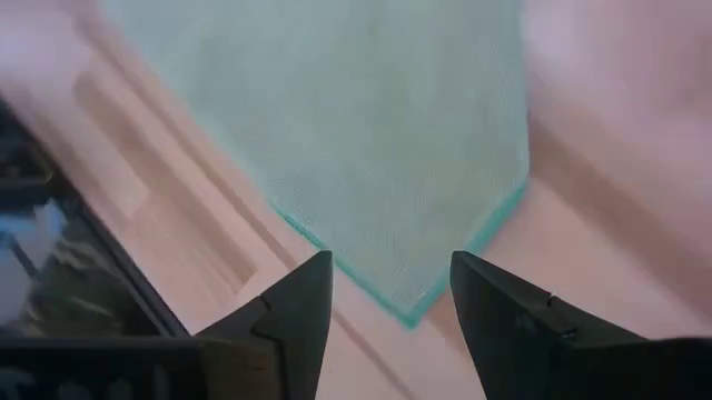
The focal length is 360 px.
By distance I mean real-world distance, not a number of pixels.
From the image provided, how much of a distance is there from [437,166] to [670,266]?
0.11 meters

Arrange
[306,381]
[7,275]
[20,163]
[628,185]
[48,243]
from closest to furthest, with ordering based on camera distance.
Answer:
[306,381]
[628,185]
[20,163]
[48,243]
[7,275]

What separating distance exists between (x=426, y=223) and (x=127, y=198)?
222 mm

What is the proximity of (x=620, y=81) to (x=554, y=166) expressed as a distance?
44 mm

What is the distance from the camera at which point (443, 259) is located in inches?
7.42

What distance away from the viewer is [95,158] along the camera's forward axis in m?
0.28

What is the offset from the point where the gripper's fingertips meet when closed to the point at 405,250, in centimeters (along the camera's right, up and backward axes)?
(1.5, -0.8, -8.6)

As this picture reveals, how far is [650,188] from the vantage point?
15.5 centimetres

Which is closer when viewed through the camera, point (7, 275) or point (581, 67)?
point (581, 67)

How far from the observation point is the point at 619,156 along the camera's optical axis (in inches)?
6.20

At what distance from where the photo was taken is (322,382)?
0.22 meters

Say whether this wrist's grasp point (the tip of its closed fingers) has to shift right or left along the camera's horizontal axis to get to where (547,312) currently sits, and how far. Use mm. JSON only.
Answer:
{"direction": "right", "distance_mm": 25}

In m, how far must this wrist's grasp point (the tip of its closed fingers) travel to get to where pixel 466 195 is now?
0.09

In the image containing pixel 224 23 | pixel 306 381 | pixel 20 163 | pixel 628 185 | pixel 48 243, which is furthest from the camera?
pixel 48 243

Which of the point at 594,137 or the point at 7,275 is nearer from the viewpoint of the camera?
the point at 594,137

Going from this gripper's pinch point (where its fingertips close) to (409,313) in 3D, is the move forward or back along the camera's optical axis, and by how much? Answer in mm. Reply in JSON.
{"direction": "forward", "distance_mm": 88}

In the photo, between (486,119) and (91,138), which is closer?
(486,119)

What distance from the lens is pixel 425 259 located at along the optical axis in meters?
0.19

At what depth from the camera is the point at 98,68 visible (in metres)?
0.27

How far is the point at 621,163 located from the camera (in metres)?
0.16

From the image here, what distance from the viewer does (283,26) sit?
8.27 inches

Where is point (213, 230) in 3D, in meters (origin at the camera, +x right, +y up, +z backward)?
(-0.097, -0.019, -0.241)

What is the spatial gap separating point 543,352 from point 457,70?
149 mm

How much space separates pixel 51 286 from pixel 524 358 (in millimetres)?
382

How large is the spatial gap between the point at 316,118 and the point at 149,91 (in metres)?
0.13

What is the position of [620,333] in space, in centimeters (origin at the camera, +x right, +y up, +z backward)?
(4.4, -2.2, -6.0)

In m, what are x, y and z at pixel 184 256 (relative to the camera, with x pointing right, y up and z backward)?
(-0.122, -0.038, -0.252)
